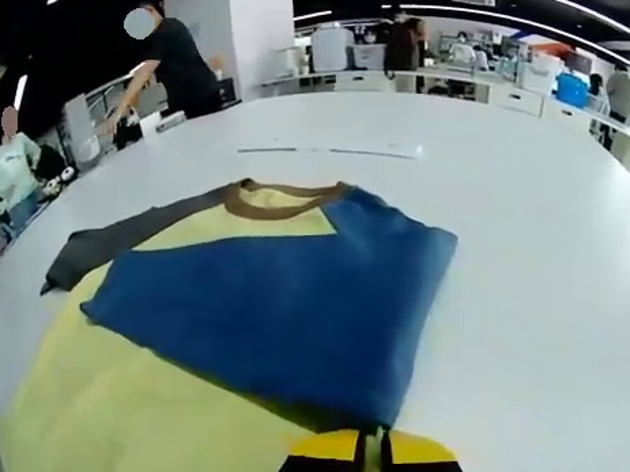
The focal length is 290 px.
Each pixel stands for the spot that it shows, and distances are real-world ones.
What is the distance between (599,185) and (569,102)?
2.068 meters

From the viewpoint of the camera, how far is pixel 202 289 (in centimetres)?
19.3

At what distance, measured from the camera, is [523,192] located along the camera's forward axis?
0.832 feet

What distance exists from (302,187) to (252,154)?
0.590 ft

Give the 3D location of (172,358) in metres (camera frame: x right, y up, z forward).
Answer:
(-0.093, -0.070, 0.154)

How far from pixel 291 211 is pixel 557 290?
8.81 inches

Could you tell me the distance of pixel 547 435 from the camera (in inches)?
2.80

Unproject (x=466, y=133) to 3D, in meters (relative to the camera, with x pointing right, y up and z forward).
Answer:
(0.247, 0.189, 0.428)

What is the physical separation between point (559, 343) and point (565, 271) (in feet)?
0.239

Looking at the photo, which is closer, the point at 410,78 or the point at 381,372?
the point at 381,372

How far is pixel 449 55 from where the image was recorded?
3.686 m

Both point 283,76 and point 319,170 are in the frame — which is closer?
point 319,170

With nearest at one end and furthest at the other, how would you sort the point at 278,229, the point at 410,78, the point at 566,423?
the point at 566,423 < the point at 278,229 < the point at 410,78

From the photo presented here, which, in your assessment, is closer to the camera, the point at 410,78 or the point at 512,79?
the point at 512,79

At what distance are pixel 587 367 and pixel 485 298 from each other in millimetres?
79

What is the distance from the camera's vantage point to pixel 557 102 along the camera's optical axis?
1351 millimetres

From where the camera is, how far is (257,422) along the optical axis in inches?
4.52

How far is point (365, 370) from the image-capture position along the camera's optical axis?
4.68 inches

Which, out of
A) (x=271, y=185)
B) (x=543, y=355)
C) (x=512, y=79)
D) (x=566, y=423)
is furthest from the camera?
(x=512, y=79)

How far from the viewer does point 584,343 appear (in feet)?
0.338

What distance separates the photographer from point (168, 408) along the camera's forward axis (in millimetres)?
126

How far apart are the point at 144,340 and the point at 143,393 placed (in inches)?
1.65

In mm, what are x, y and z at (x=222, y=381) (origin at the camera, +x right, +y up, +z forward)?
(-53, -75, 135)
